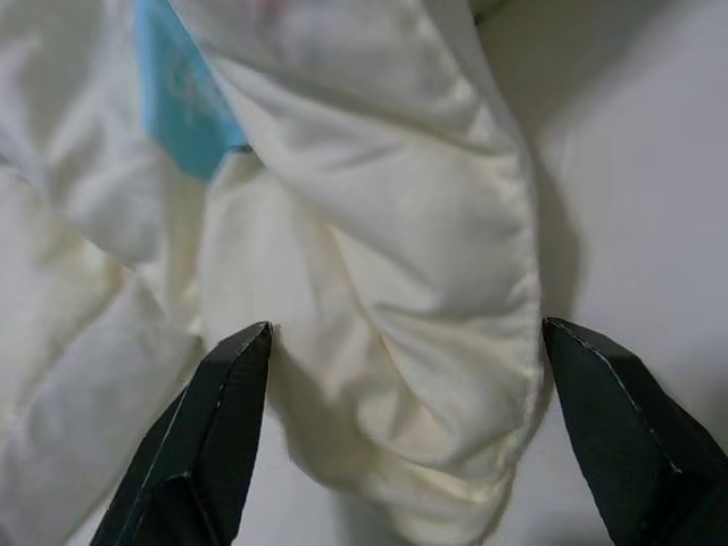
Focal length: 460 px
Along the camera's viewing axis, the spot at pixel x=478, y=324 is 10 cm out.
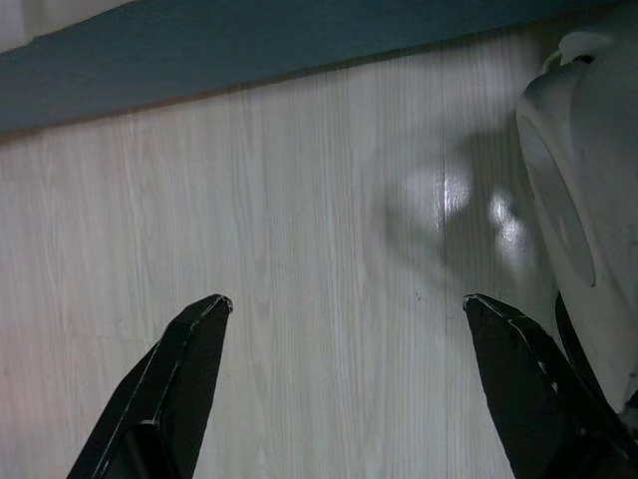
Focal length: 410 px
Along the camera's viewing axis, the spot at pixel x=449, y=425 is 39 cm out.
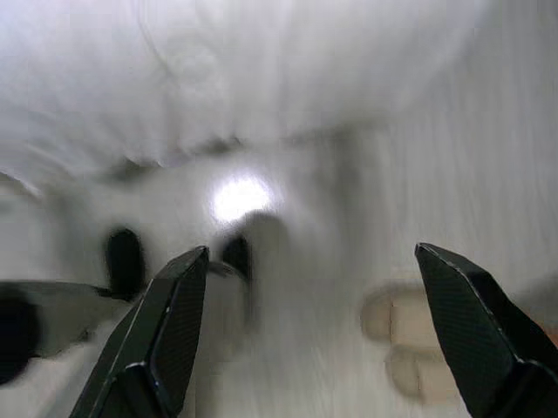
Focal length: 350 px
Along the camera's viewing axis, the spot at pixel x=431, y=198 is 60 cm out.
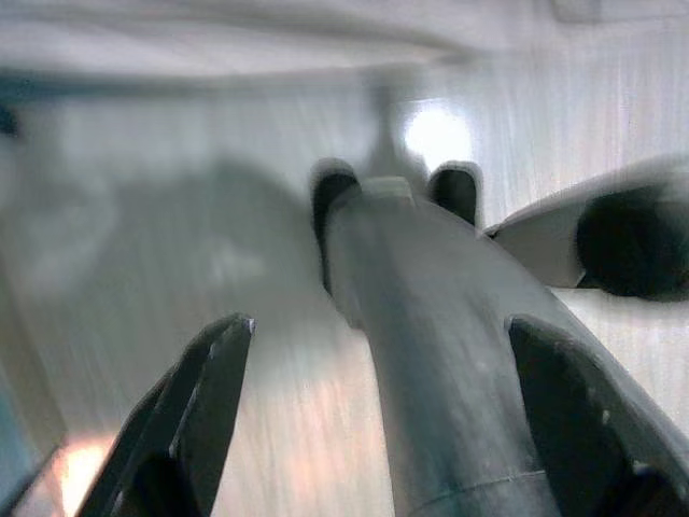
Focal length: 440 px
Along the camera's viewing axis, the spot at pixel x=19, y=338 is 57 cm out.
